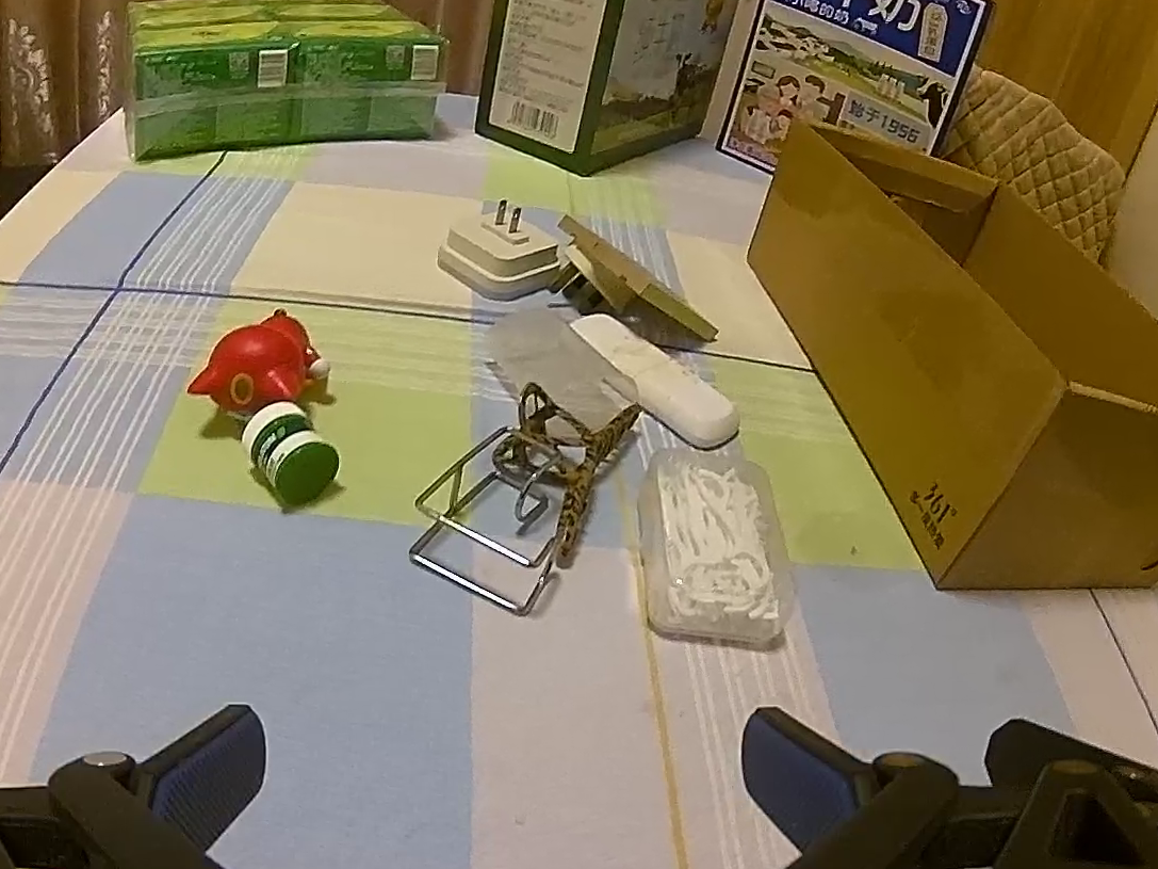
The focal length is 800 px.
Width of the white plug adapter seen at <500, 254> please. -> 70 millimeters
